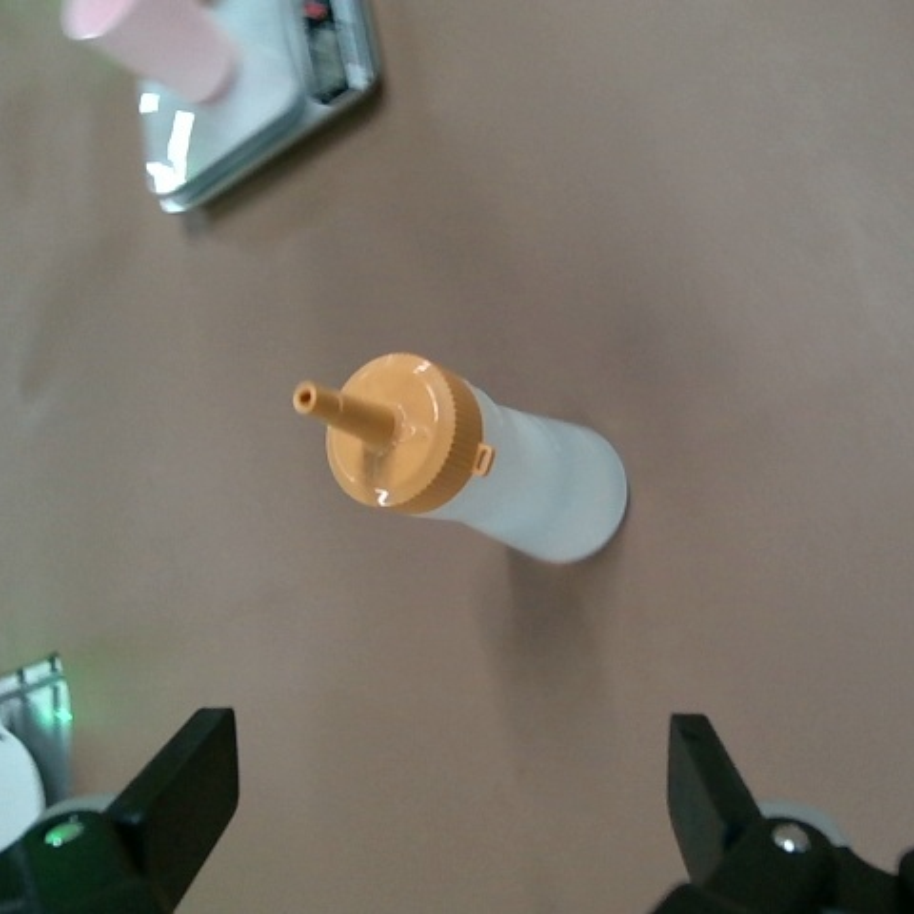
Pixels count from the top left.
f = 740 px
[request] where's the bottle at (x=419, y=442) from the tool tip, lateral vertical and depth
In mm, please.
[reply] The move that takes the tool tip to the bottle at (x=419, y=442), in its own frame, is 16 millimetres to the left, 57 millimetres up and 77 millimetres forward.
